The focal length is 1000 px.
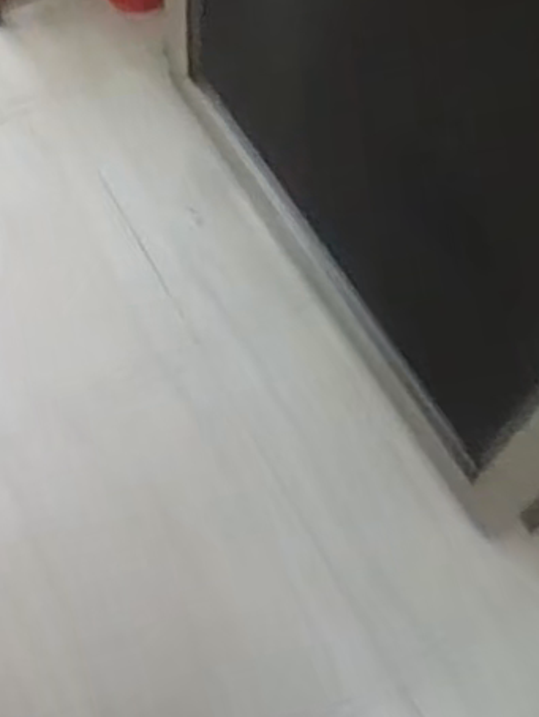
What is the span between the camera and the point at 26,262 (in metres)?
1.66

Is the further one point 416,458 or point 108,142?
point 108,142

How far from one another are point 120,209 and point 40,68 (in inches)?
13.57

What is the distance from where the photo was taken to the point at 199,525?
5.104ft

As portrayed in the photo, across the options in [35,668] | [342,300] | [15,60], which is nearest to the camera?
[35,668]

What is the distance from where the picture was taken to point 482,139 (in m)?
1.30

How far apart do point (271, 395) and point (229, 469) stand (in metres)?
0.14

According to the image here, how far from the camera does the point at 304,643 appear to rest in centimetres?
151.5

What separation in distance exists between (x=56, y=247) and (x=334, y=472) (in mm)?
609

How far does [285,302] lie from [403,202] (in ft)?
0.96

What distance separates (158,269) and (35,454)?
0.39 metres

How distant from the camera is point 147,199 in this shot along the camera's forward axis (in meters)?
1.78

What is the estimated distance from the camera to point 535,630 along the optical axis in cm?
155.2

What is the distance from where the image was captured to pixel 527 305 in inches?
53.42

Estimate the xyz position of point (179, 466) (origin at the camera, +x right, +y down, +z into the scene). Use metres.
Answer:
(-0.142, 0.170, 1.582)

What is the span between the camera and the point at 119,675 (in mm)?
1502

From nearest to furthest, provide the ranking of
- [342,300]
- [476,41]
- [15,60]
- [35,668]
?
[476,41] < [35,668] < [342,300] < [15,60]

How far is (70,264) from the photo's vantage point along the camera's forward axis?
67.30 inches

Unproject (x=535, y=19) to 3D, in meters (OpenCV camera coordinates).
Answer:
(0.291, -0.372, 1.109)

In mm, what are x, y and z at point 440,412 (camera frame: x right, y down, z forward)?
(264, 84, 1587)

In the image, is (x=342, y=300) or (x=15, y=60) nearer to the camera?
(x=342, y=300)

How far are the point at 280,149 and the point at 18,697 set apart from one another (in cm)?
96.1

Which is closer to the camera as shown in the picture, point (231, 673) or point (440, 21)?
point (440, 21)
